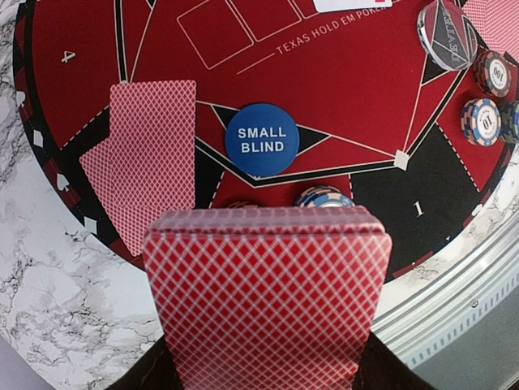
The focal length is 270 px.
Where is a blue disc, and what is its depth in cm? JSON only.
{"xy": [262, 136], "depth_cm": 17.5}
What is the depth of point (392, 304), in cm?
23.1
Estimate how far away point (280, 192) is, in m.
0.190
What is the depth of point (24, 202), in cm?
17.9
